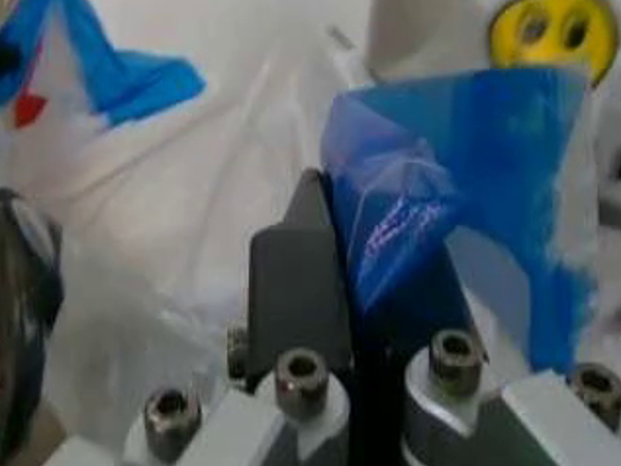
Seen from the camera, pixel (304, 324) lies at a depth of 4 inches.
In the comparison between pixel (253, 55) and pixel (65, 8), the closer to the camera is pixel (65, 8).
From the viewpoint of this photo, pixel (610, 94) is 16 inches away.
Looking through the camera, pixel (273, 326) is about 4 inches away.
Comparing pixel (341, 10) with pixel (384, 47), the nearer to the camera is pixel (384, 47).
